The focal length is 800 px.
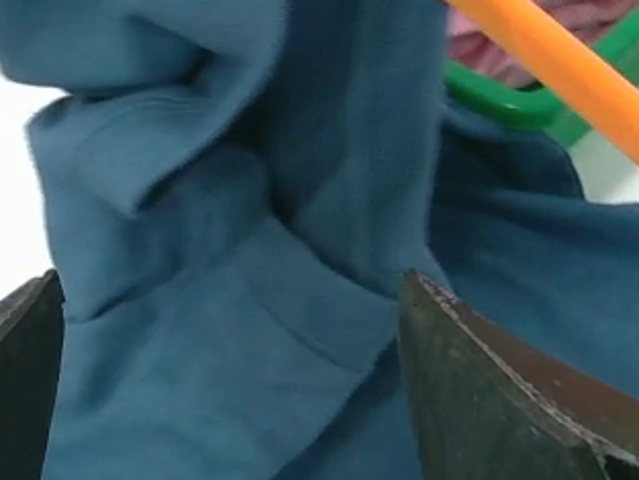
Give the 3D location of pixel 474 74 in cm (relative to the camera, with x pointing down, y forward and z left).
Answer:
(-6.9, 33.4, -6.4)

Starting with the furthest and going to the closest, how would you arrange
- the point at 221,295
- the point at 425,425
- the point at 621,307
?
1. the point at 621,307
2. the point at 221,295
3. the point at 425,425

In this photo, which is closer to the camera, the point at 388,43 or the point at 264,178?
the point at 388,43

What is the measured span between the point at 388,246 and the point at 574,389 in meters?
0.082

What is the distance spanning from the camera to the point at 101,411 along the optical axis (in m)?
0.232

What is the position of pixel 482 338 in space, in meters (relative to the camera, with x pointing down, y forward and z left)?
(0.013, 0.114, -0.022)

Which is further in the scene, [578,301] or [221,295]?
[578,301]

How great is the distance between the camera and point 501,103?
0.323 meters

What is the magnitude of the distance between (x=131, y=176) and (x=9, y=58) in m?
0.036

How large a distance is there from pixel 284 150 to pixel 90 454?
112mm

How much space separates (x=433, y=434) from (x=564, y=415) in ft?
0.144

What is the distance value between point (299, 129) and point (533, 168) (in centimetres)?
19.8

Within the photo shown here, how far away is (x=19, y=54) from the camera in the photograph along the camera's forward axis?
0.513ft

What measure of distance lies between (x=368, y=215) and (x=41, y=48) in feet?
0.251

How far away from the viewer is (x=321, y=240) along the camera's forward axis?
7.12 inches

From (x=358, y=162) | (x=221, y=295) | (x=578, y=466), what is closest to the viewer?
(x=578, y=466)

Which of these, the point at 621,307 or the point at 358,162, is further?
the point at 621,307

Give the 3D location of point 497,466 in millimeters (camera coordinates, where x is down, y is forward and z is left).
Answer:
(27, 99, -21)

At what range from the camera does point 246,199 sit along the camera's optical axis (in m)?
0.183

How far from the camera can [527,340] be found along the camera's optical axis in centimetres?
32.0

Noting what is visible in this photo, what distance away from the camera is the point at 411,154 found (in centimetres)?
16.7

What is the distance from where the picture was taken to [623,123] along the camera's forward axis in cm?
13.2

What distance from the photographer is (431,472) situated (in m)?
0.132
